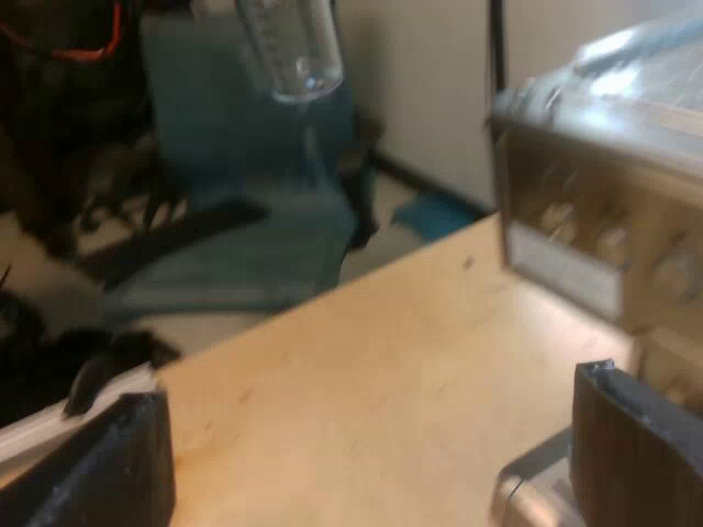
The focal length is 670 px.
Range to the spot at 219,264, in meters? Approx. 1.50 m.
Range to the spot at 519,294, in meters? Approx. 0.72 m.
Range to the spot at 183,26, in meters? Approx. 1.43 m.
